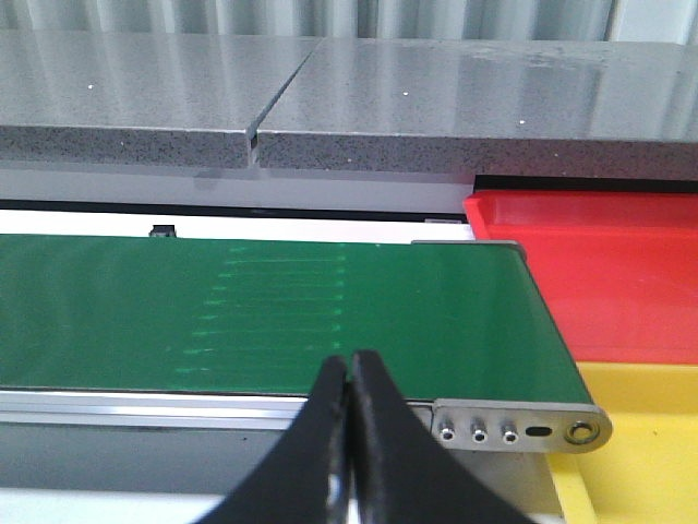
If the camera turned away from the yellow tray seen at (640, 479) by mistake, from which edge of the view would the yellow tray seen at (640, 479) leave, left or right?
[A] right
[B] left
A
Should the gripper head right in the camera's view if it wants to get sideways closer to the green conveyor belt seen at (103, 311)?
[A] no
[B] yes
A
